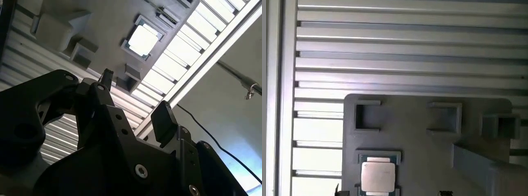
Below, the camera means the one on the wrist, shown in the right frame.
Please tell me the depth of the surface at (304, 186) as seen from the camera. Use inches. Format: JSON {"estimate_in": 12.9}
what is distance of the cpu located at (378, 177) to the camera
Use inches. Format: JSON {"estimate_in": 12.3}
Checking: how far is the cpu located at (378, 177) from the surface at (385, 96) in inches? Format: JSON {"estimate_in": 4.1}
how far away is the surface at (271, 161) from the surface at (373, 94)
Use inches. Format: JSON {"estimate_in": 6.4}
